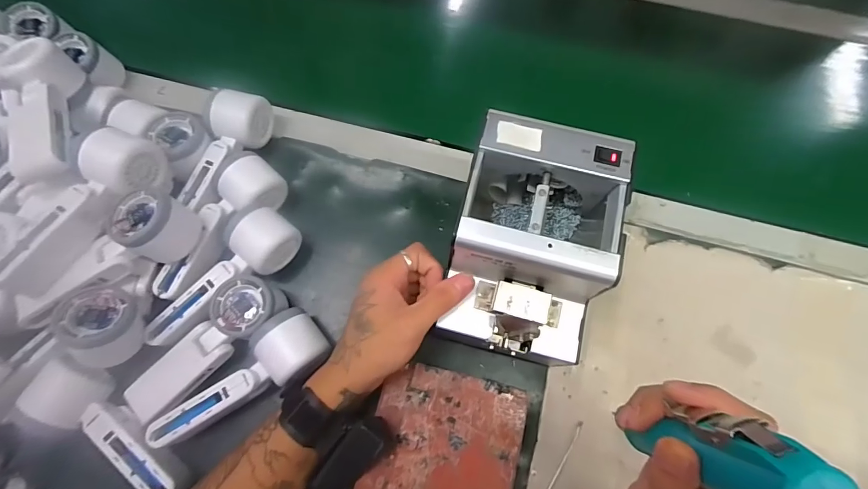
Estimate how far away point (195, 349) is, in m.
0.38
